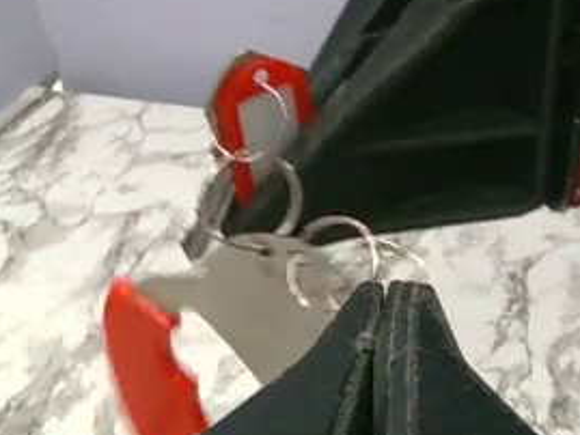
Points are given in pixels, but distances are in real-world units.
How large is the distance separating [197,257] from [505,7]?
0.095m

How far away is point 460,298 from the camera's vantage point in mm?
633

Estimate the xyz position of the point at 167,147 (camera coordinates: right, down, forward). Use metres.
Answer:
(-0.104, -0.062, 0.848)

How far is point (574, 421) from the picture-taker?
0.530 m

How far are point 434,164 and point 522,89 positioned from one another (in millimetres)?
29

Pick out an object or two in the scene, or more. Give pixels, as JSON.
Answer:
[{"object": "hanging red key", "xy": [154, 369]}]

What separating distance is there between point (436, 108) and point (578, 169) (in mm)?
40

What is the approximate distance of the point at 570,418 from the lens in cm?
53.3

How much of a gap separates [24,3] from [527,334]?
0.618 metres

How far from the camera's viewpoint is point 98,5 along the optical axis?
95.2 centimetres

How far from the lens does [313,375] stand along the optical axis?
10.4cm

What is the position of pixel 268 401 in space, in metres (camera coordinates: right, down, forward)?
(-0.002, 0.019, 0.098)

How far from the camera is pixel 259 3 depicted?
0.875m

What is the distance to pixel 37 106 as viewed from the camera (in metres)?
0.949

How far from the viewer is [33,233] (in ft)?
2.481
